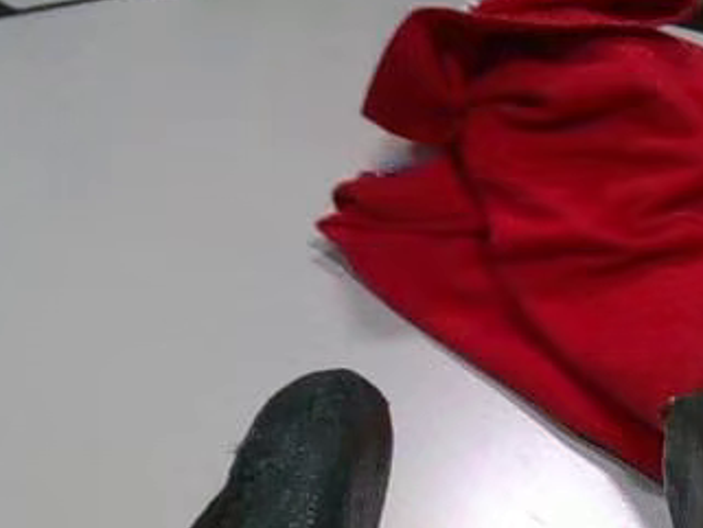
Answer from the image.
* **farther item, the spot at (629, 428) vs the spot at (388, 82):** The spot at (388, 82).
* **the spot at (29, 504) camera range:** 24.1 centimetres.
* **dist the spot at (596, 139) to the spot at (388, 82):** 7.4 centimetres.
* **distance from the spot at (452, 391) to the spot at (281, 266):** 9.9 centimetres.
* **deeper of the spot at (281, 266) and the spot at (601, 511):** The spot at (281, 266).
